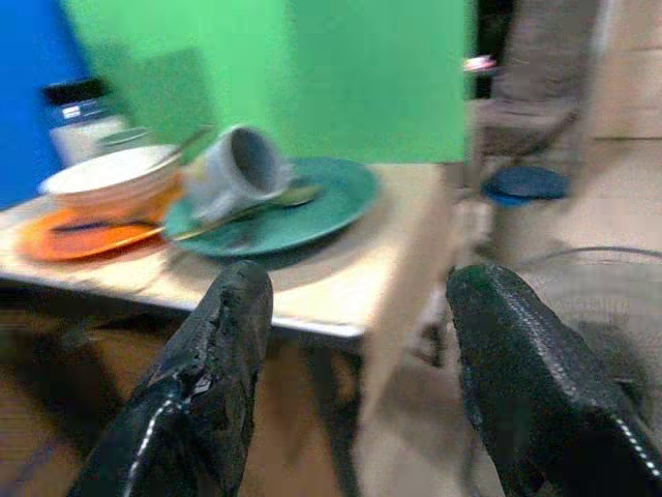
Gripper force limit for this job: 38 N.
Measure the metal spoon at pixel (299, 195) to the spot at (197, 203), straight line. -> about 11.5 cm
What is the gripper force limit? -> The gripper force limit is 38 N.
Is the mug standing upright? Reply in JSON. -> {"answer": "no"}
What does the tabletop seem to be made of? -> Light-coloured wood or wood laminate
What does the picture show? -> A gripper with two black fingers faces a table holding a tipped mug on a green plate, a white bowl on an orange plate, utensils and a jar, with green and blue panels behind.
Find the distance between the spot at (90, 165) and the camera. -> about 54.1 cm
